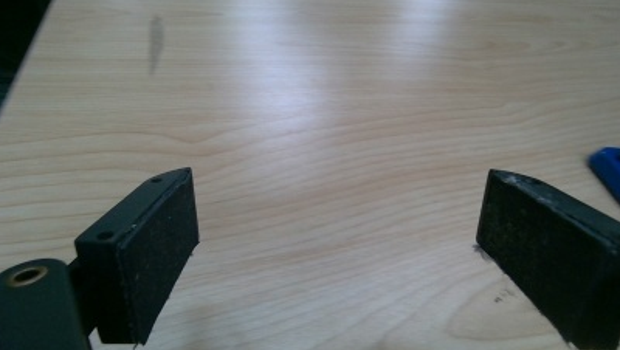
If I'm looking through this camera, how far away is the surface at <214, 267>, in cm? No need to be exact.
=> 13 centimetres
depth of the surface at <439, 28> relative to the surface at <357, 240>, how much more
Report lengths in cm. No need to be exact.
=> 19 centimetres
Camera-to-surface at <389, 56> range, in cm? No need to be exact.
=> 27 centimetres
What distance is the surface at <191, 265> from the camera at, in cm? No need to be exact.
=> 13 centimetres
